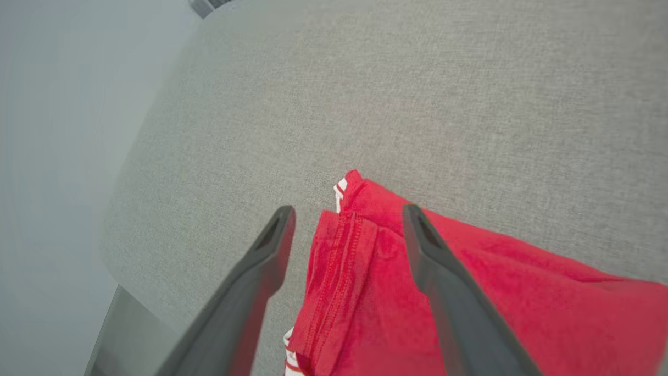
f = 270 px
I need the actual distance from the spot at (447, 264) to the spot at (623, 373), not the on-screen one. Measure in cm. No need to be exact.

approx. 14 centimetres

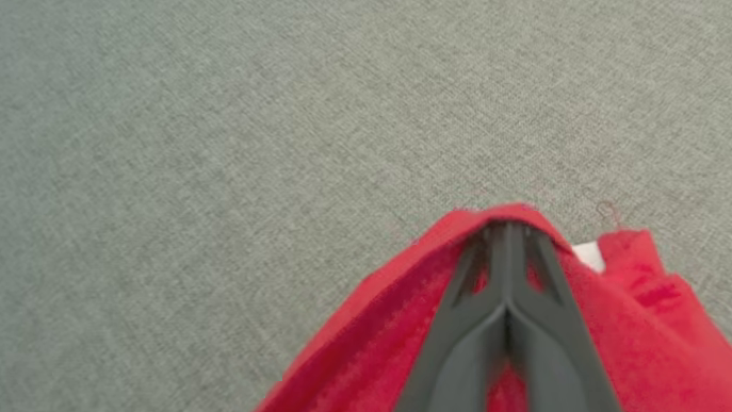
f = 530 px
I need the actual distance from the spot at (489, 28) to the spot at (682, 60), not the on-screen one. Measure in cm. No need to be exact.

approx. 7 centimetres

